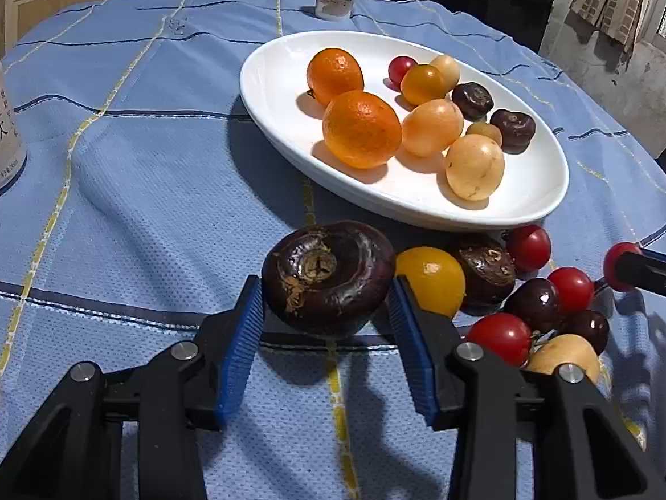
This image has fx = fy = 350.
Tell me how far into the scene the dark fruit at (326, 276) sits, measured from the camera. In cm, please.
11.1cm
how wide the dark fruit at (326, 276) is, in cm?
4.2cm
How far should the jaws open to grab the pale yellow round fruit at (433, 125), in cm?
3.1cm
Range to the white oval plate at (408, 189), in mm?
207mm
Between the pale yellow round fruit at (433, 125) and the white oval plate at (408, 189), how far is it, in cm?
4.2cm
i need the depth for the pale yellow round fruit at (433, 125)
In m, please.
0.203m
